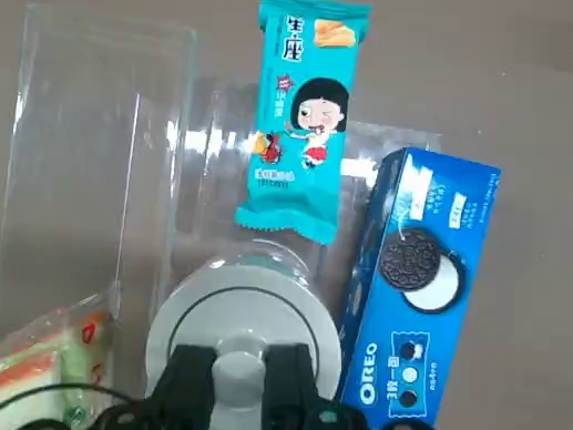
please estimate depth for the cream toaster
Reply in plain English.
This photo doesn't show any cream toaster.
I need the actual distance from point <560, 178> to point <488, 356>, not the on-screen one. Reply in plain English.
Looks like 6 inches.
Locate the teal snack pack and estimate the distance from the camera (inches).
<300, 115>, 8 inches
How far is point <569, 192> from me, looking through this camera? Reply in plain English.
I'd estimate 14 inches.
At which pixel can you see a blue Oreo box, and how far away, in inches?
<417, 282>, 10 inches
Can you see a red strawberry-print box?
no
